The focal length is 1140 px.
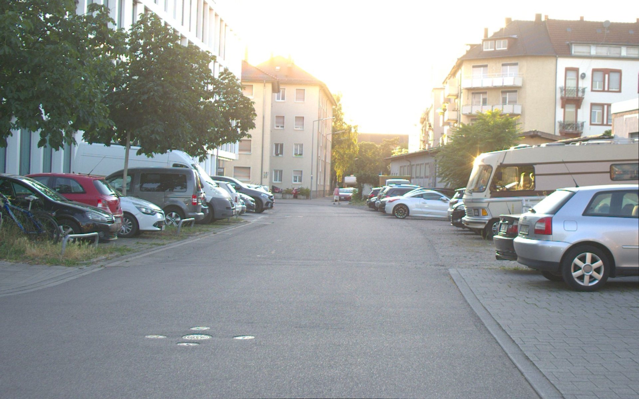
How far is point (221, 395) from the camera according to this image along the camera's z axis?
8.01 m

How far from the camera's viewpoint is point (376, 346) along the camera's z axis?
1030cm

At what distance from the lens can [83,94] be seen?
20.5 metres

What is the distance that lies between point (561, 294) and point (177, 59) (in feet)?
59.3

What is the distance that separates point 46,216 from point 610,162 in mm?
16384

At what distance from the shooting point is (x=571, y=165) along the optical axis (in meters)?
31.1

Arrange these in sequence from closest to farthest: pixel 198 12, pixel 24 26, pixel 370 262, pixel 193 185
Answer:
pixel 24 26, pixel 370 262, pixel 193 185, pixel 198 12

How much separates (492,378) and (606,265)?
6.74 metres

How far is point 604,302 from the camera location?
13.9 metres

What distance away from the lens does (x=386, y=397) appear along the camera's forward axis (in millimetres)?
7984

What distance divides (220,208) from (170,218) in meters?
9.47

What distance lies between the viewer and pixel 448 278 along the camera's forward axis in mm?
17138

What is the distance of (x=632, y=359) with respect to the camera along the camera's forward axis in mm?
9664

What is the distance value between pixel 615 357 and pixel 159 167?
2456cm

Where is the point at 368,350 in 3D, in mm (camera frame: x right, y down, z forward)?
(453, 1376, 10182)

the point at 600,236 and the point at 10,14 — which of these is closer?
the point at 600,236

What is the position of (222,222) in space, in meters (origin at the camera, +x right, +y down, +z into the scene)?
(-3.02, 0.87, 36.41)

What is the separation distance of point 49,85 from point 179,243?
723cm

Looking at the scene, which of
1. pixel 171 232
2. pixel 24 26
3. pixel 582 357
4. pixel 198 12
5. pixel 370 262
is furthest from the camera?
pixel 198 12

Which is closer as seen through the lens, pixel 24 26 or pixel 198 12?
pixel 24 26

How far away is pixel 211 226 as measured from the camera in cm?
3398

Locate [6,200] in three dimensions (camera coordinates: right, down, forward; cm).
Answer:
(-573, 10, 2101)

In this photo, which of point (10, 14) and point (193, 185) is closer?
point (10, 14)
